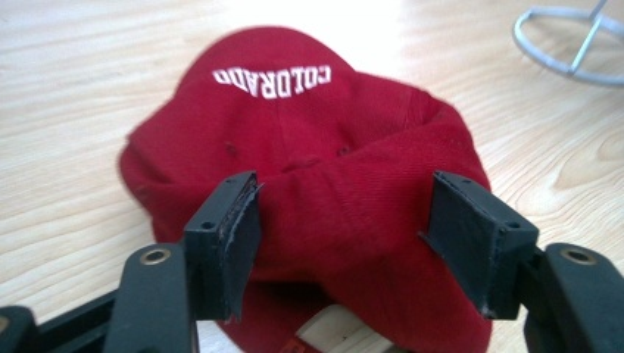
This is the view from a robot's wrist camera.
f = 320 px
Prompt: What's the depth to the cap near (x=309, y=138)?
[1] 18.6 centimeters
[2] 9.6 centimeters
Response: [1] 18.6 centimeters

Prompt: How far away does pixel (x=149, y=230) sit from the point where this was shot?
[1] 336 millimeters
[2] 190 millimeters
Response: [2] 190 millimeters

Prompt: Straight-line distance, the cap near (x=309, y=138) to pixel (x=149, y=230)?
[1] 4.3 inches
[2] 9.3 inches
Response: [1] 4.3 inches

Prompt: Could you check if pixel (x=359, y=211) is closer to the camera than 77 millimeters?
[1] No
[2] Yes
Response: [1] No

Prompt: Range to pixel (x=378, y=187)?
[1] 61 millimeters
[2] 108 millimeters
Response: [2] 108 millimeters

